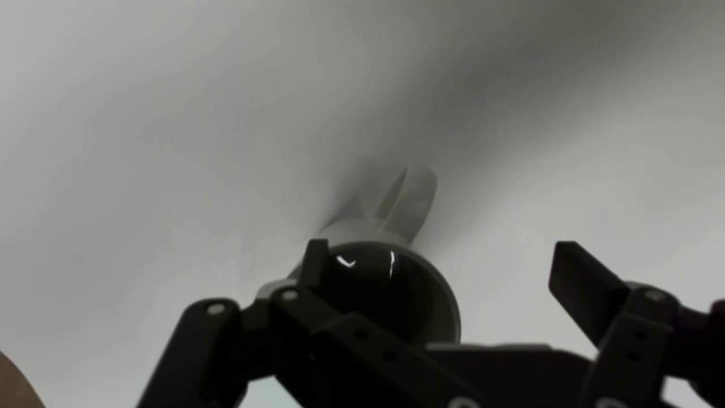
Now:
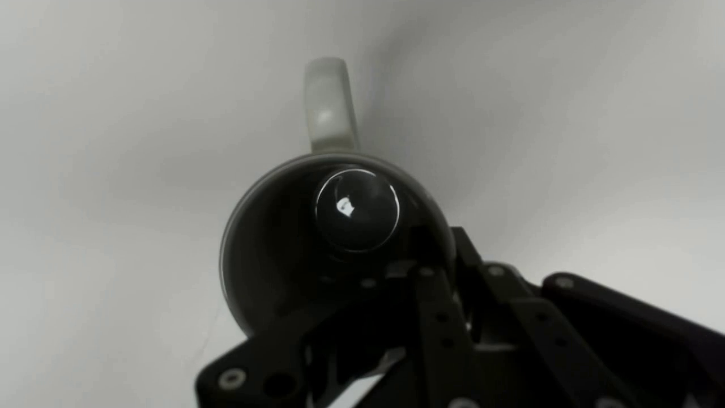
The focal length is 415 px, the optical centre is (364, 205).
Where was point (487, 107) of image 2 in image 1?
[680, 190]
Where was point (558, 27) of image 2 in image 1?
out of view
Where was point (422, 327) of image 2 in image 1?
on the gripper
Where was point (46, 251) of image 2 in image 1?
[270, 265]
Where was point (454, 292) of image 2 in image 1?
on the gripper
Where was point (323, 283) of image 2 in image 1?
moved
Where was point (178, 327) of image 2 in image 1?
hidden
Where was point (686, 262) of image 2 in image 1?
out of view
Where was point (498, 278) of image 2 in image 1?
on the gripper
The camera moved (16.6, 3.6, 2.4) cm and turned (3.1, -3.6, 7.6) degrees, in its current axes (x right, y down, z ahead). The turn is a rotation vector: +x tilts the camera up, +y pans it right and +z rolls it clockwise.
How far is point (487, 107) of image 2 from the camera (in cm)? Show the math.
Same point in image 1: (680, 190)
Lens distortion: small
Corrected for the turn = (680, 190) rotated by (-3.1, 3.6, -7.6) degrees = (718, 167)
Shift in x = 718 - 487 = 231 px
Pixels from centre = 718 - 364 = 354 px
Depth = (focal length * move right - pixels from centre * move ahead) / shift = (415 * 16.6 - 354 * 2.4) / 231 = (6889 - 849.6) / 231 = 6039.4 / 231 = 26.1 cm
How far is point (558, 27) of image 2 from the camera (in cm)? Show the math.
Same point in image 1: out of view, so can't triangulate
Depth by eye ≈ 25.8 cm
